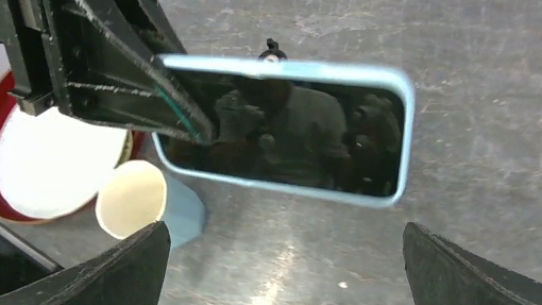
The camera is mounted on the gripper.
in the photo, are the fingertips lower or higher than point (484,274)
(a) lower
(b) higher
(b)
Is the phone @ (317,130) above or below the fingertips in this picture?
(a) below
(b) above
(b)
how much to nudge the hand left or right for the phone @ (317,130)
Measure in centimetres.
1.6 cm to the right.
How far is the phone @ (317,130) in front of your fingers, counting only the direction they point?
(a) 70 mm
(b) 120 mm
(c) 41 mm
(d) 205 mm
(a)
